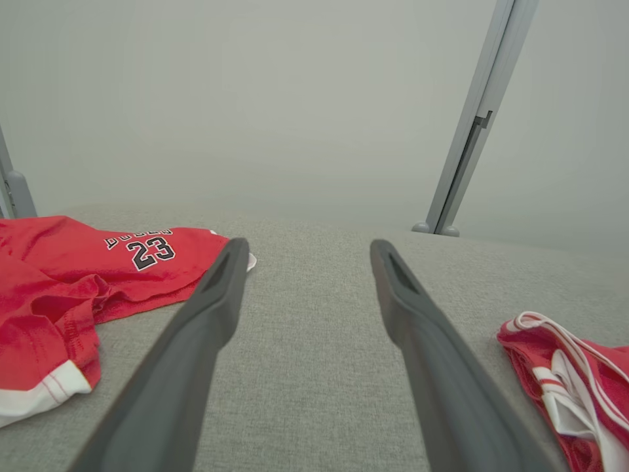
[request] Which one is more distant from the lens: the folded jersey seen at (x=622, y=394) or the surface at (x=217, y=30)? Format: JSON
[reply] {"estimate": "surface at (x=217, y=30)"}
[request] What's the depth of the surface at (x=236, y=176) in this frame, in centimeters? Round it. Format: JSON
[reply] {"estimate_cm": 72}
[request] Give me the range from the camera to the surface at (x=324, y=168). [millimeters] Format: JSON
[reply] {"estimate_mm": 695}
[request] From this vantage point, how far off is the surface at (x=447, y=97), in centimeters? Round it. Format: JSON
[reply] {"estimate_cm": 61}
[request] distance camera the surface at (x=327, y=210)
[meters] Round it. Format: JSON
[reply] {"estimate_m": 0.74}
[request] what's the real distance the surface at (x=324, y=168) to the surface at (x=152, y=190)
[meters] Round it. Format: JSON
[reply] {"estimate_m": 0.41}
